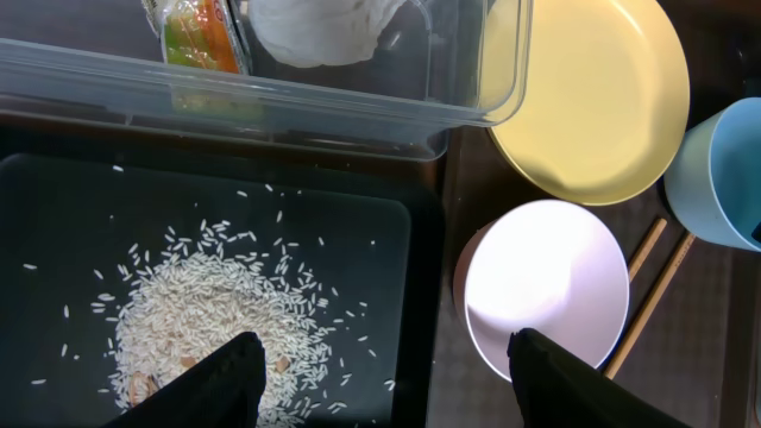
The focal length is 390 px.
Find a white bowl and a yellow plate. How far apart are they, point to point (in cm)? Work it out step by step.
White bowl: pixel (548, 275), depth ≈ 28.9 cm
Yellow plate: pixel (590, 137), depth ≈ 30.6 cm
Difference in the image plane ≈ 11.5 cm
Depth difference = 30.6 - 28.9 = 1.7 cm
Straight-line distance = √(difference in the image plane² + depth difference²) = √(11.5² + 1.7²) = 11.6 cm
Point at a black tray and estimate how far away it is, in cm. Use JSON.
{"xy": [64, 192], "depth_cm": 22.2}
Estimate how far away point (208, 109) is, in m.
0.234
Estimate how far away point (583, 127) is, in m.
0.305
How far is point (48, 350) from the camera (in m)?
0.218
